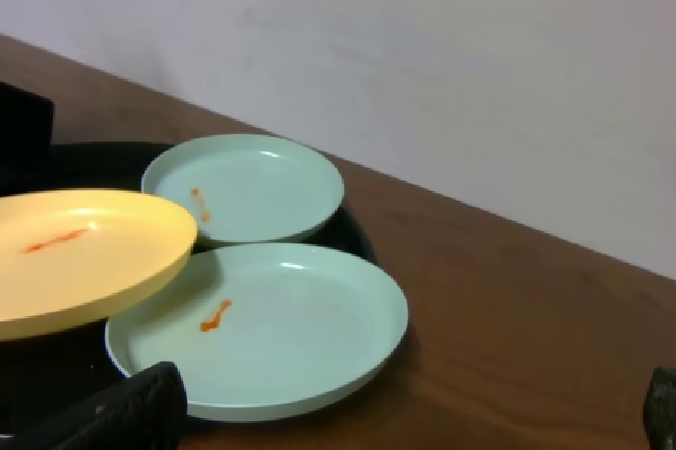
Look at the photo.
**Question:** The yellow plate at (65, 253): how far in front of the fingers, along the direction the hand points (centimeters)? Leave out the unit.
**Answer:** 21.9

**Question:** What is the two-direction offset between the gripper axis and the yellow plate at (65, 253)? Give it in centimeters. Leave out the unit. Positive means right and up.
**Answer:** -24.5, -7.7

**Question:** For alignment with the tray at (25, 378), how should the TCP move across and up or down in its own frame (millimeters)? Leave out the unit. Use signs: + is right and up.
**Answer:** -216, -110

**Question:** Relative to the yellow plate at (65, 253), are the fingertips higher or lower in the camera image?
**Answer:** lower

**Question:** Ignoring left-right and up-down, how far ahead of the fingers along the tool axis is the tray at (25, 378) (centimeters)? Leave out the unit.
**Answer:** 12.9

